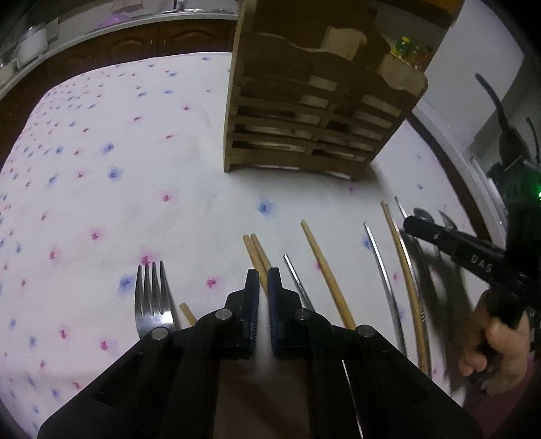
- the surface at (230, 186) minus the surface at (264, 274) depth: 3.0 cm
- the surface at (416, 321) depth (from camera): 14.0 cm
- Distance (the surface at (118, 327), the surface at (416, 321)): 24.3 cm
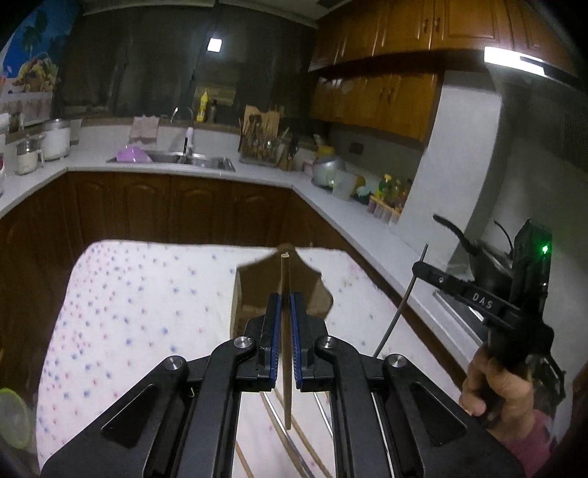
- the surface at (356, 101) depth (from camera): 118.4 cm
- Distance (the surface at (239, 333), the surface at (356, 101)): 144.3 cm
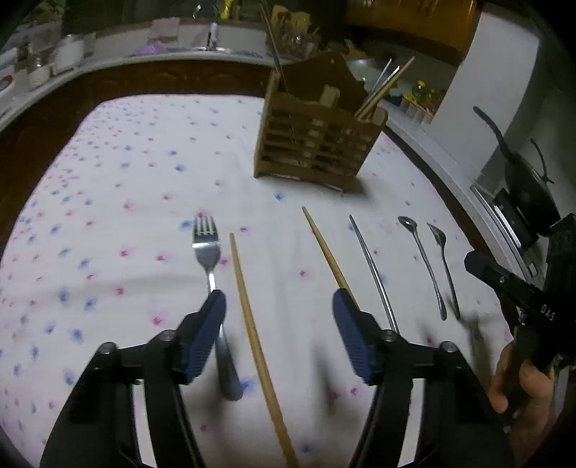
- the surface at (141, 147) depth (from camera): 27.1 cm
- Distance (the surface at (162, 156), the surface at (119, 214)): 11.7 cm
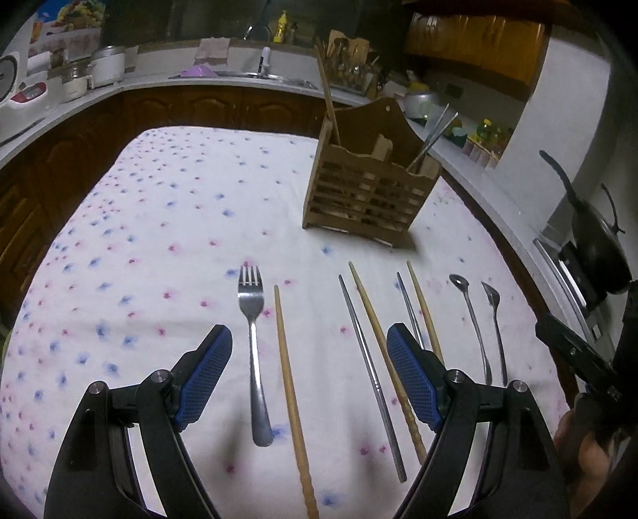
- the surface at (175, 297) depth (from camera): 20.5 cm
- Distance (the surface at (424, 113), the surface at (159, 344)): 143.1 cm
